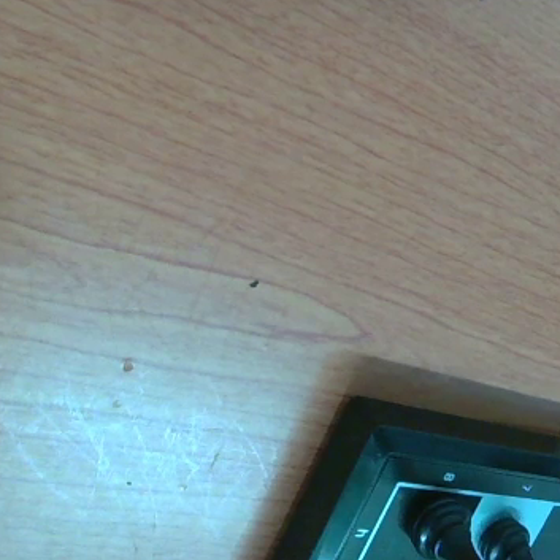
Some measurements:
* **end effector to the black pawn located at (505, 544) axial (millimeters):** 47
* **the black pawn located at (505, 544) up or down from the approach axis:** down
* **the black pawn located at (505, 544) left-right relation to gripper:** right
